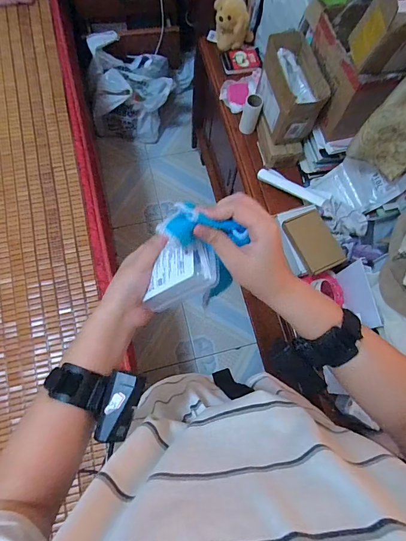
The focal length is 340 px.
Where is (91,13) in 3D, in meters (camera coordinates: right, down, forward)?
(-0.469, -1.086, 1.452)

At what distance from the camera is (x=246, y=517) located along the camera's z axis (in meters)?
0.214

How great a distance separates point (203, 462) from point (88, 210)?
793 millimetres

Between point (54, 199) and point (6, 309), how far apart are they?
1.043 ft

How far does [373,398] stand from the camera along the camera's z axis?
343 mm

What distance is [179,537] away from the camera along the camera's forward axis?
206 mm

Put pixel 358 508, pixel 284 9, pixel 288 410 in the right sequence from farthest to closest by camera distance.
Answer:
1. pixel 284 9
2. pixel 288 410
3. pixel 358 508

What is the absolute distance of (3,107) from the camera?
1033mm

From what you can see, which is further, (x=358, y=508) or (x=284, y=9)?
(x=284, y=9)

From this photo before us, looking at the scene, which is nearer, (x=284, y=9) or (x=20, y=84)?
(x=284, y=9)

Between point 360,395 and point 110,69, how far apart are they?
154.1 centimetres

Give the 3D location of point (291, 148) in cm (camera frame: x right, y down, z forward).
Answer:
(23.1, -31.6, 89.3)

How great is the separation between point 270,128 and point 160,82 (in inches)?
32.25

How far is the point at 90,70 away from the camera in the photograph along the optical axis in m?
1.470

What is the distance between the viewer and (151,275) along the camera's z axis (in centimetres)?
39.1

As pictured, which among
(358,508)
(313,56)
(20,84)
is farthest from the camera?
(20,84)

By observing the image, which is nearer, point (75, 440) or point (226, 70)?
point (75, 440)

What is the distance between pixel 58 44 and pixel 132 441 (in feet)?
4.195

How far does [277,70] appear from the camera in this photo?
2.579 feet

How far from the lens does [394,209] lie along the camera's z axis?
0.774 metres

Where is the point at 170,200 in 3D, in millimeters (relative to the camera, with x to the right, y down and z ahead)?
(-143, -307, 1512)

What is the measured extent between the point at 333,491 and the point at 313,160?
81.7 centimetres

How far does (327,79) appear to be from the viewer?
747 mm
